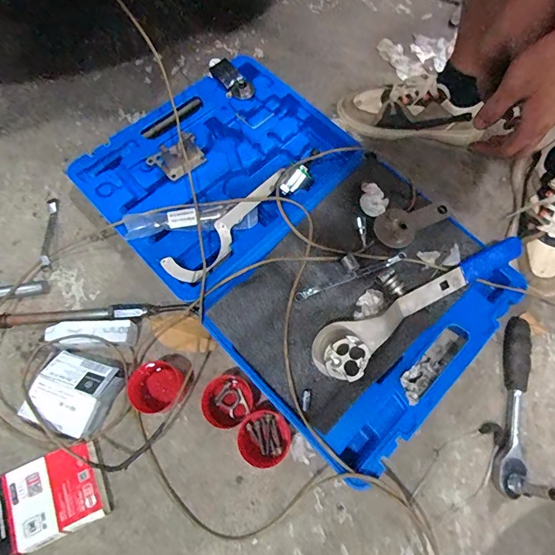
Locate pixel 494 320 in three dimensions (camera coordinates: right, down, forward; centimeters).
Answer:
(31.6, 6.1, 54.1)

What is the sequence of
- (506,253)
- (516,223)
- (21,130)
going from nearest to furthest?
(506,253) < (516,223) < (21,130)

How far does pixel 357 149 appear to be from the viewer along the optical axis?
2.109ft

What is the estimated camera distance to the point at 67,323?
1.860 feet

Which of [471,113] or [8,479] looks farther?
[471,113]

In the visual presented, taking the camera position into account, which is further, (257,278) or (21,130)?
(21,130)

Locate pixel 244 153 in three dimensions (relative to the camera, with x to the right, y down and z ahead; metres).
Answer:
(-0.054, -0.212, 0.648)

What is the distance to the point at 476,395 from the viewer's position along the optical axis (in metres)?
0.554

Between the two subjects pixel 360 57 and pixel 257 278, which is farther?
pixel 360 57

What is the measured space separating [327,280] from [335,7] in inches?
28.21

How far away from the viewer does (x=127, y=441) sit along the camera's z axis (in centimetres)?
54.5

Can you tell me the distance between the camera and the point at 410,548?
1.623 feet

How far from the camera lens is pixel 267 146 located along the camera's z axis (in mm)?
652

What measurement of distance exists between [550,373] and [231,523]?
1.651 feet

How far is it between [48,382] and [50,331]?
0.074 meters

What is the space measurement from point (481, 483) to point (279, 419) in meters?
0.288

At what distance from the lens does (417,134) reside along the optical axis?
26.47 inches

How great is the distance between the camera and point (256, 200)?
1.948 ft

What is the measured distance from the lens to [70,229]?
65.5cm

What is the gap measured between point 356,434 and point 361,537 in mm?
131

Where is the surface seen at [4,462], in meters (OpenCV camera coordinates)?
(-0.354, 0.239, 0.537)

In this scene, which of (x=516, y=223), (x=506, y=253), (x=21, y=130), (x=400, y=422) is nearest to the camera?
(x=400, y=422)

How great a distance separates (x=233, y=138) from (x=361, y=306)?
0.366 meters
